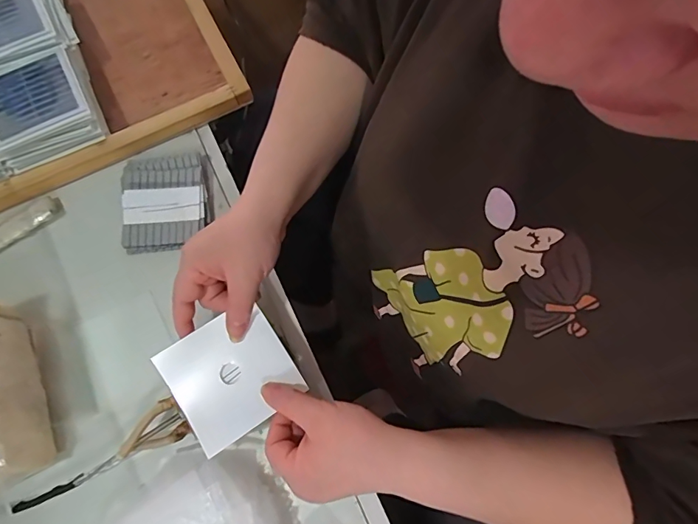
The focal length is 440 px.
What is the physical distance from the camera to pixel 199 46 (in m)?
0.512

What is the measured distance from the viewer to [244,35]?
948 mm

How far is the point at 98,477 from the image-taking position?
38.5cm

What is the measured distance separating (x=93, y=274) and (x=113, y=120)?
17.3 centimetres

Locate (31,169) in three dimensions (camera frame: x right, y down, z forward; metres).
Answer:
(-0.333, -0.097, 0.458)

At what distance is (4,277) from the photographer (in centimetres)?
44.7

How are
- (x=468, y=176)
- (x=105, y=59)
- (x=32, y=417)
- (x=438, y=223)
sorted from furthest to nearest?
(x=105, y=59)
(x=32, y=417)
(x=438, y=223)
(x=468, y=176)

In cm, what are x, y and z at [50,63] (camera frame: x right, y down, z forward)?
(-31.0, -20.6, 45.5)

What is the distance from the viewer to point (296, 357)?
415mm

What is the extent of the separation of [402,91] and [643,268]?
17.8cm

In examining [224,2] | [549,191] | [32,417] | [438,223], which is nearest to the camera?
[549,191]

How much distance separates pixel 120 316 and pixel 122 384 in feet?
0.220

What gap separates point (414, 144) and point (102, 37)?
0.465 metres

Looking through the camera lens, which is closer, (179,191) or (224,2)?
(179,191)

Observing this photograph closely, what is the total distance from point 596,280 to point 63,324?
464mm

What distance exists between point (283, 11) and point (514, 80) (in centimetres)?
90.9

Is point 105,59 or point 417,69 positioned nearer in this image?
point 417,69

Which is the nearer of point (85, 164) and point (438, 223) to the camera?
point (438, 223)

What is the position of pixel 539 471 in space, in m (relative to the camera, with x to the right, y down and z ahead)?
(0.132, 0.145, 0.302)

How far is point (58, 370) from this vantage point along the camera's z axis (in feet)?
1.368

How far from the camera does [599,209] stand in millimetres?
216

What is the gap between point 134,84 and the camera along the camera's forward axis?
0.507 metres

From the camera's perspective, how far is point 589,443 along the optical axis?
0.319m
